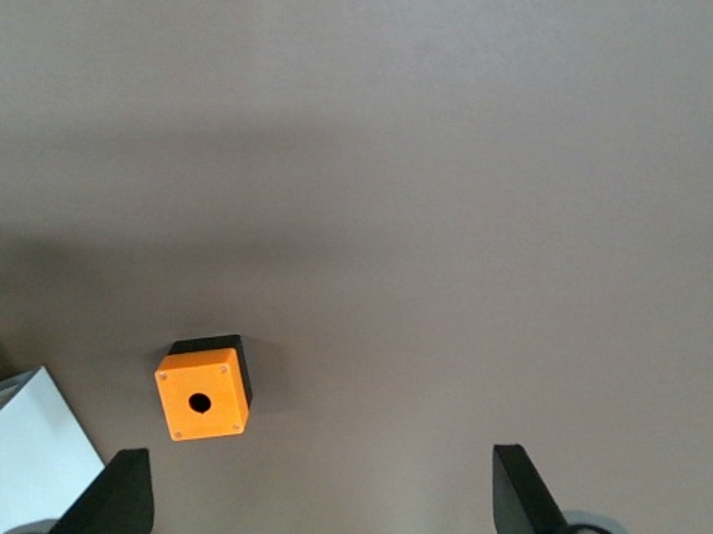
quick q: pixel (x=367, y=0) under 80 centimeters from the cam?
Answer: Yes
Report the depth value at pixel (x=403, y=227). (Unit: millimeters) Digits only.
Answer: 575
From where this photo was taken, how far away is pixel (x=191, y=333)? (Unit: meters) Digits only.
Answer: 0.611
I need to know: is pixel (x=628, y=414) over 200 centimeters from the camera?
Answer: No
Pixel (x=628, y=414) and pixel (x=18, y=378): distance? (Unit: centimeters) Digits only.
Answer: 66.2
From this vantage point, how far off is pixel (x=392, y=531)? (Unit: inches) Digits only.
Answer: 27.7
